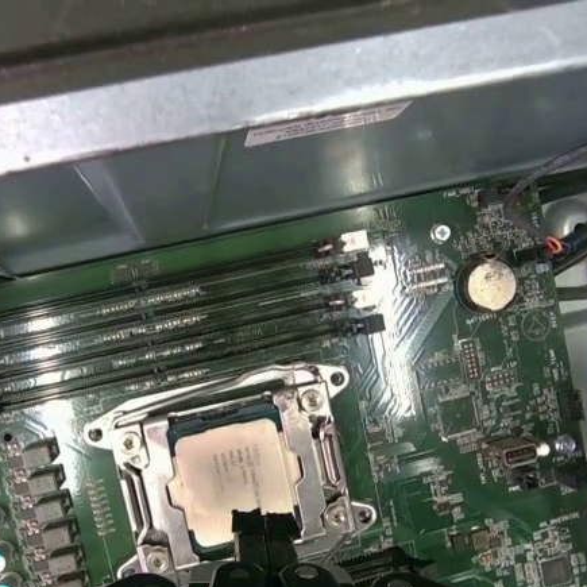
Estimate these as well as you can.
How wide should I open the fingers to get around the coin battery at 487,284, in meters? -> Somewhere near 0.023 meters.
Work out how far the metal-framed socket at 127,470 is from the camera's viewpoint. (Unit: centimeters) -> Somewhere near 20.1 centimeters.
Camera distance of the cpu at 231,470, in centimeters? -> I'd say 20.1 centimeters.
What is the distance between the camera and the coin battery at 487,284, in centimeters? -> Approximately 20.7 centimeters.
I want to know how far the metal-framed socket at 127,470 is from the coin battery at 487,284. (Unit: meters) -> That's roughly 0.156 meters.
